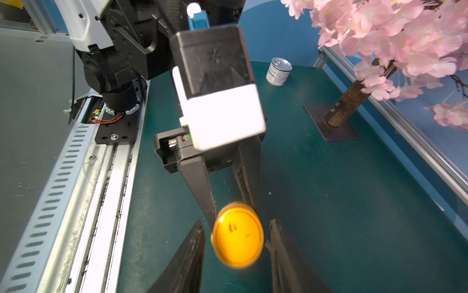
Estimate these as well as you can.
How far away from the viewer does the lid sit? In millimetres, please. 102 mm
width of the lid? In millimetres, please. 33 mm
